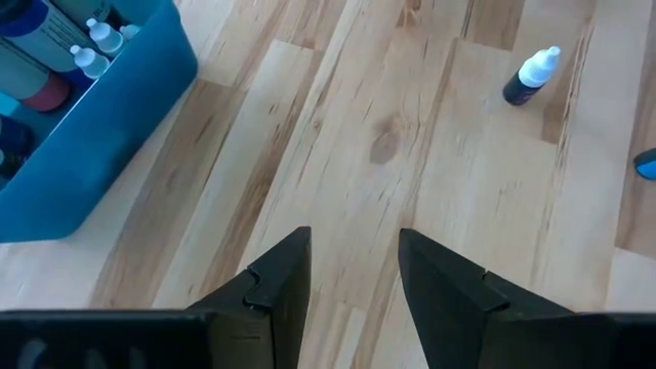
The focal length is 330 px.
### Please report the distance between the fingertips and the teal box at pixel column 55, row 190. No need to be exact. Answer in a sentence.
The teal box at pixel column 55, row 190 lies roughly 192 mm from the fingertips.

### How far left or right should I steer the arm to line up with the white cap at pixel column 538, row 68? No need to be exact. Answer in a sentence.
The lateral move that lines the hand up with the white cap at pixel column 538, row 68 is 115 mm to the right.

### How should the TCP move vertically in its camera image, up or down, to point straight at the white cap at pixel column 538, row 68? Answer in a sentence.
Seen from the hand camera, aiming at the white cap at pixel column 538, row 68 calls for a shift up.

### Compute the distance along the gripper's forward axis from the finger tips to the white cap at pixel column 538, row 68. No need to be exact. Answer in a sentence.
The approach depth from the fingertips to the white cap at pixel column 538, row 68 is about 116 mm.

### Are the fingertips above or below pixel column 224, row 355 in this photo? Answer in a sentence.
The fingertips appear above pixel column 224, row 355 in the photo.

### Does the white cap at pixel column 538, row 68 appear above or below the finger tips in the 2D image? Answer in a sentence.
In the 2D image, the white cap at pixel column 538, row 68 is above the finger tips.

